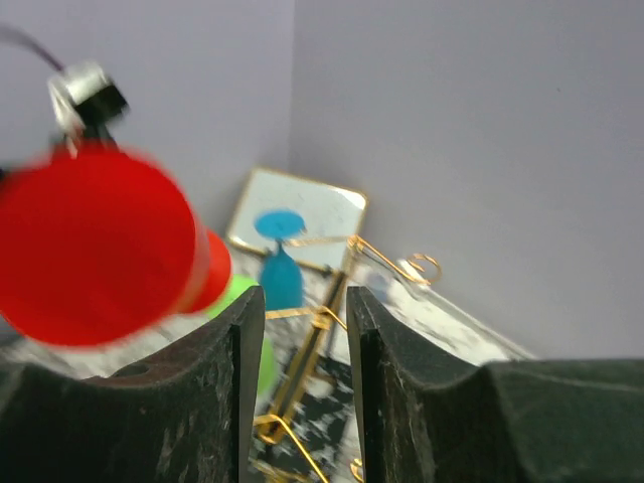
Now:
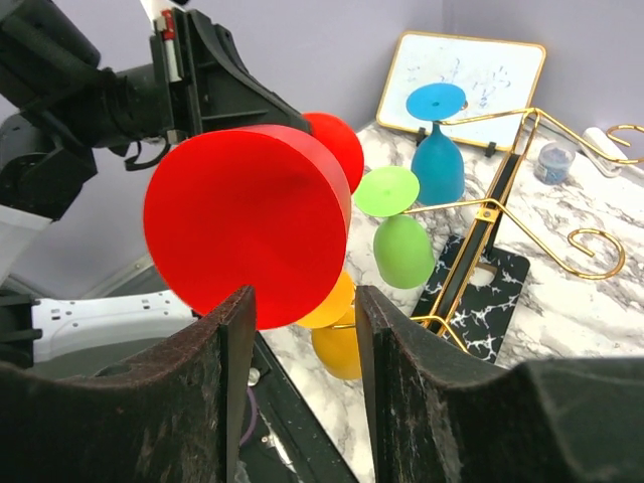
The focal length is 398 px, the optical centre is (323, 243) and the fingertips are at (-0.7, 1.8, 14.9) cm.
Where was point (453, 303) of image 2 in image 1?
[289, 405]
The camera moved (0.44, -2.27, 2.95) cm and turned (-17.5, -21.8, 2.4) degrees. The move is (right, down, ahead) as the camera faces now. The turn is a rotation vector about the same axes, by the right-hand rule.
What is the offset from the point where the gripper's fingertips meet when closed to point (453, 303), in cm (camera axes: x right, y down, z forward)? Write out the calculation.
Match in image 1: (289, 405)
Lens distortion: small
Without the rotation = (289, 405) rotated by (17.5, 21.8, -2.4) degrees = (446, 276)
Disparity in y = 276 - 303 = -27 px
Pixels from centre = 276 - 243 = 33 px
Depth = (focal length × move down - pixels from centre × move ahead) / disparity = (398 × (-2.27) - 33 × 2.95) / (-27) = (-903.46 - 97.35) / (-27) = -1000.81 / (-27) = 37.1 cm
Right of the camera = (x - centre x) × depth / focal length = (453 - 323) × 37.1 / 398 = 12.1 cm
Down from the camera = (y - centre y) × depth / focal length = (303 - 243) × 37.1 / 398 = 5.6 cm
Offset = (right, down, depth) - fingertips = (12.1, 5.6, 37.1) - (-0.7, 1.8, 14.9) = (12.8, 3.8, 22.2) cm
Between the fingers? no
